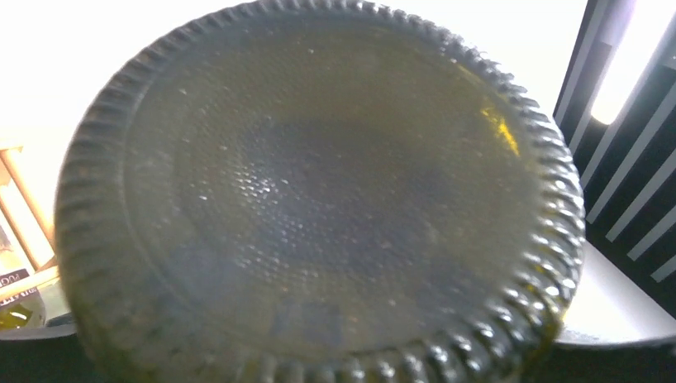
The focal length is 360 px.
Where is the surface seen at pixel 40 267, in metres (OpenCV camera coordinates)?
(-0.259, 0.066, 0.307)

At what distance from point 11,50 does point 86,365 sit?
0.615 m

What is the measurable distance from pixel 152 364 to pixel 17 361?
29 millimetres

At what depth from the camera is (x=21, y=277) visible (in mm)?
303

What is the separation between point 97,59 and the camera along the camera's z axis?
50.7cm

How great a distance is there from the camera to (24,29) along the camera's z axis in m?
0.454

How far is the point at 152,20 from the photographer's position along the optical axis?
1.655 ft

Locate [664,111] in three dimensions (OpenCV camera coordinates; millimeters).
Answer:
(1299, -319, 1404)

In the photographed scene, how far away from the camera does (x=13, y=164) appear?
0.295 m

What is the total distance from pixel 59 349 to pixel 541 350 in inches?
1.81

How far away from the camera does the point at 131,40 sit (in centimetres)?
50.9

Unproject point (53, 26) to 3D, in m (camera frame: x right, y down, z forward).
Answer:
(-0.373, -0.215, 0.464)

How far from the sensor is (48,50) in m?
0.477

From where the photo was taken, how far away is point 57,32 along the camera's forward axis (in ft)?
1.540

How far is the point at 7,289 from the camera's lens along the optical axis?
0.266 metres

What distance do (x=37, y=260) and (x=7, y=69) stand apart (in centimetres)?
31.9

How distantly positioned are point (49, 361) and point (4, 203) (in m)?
0.402
